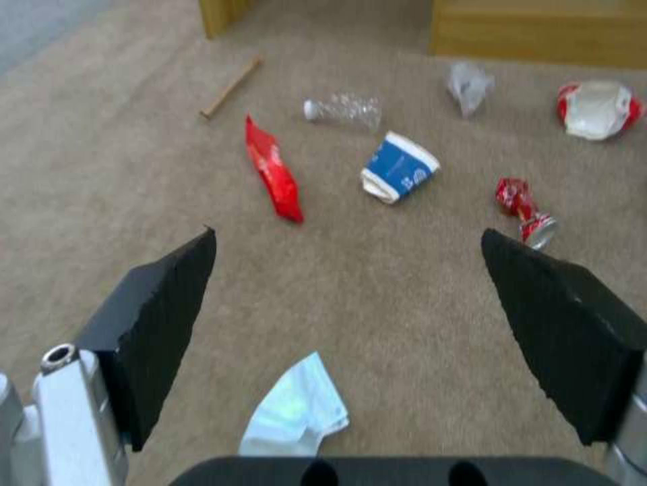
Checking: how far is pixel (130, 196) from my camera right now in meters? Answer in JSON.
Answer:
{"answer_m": 0.627}
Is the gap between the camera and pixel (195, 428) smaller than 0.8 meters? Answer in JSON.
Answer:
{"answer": true}
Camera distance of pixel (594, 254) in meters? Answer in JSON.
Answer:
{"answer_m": 0.486}
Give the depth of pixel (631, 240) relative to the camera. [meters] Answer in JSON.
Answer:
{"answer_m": 0.494}
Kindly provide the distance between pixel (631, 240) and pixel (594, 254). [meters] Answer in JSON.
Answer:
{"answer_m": 0.066}
